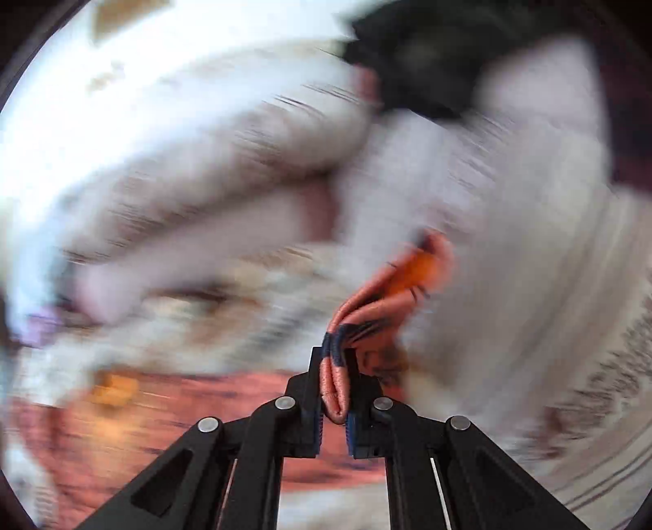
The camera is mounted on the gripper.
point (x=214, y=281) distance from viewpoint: 47.9 cm
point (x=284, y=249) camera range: 53.0 cm
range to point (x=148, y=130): 48.8 cm
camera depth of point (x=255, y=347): 38.8 cm
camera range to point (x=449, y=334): 28.3 cm
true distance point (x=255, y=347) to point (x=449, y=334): 29.2 cm
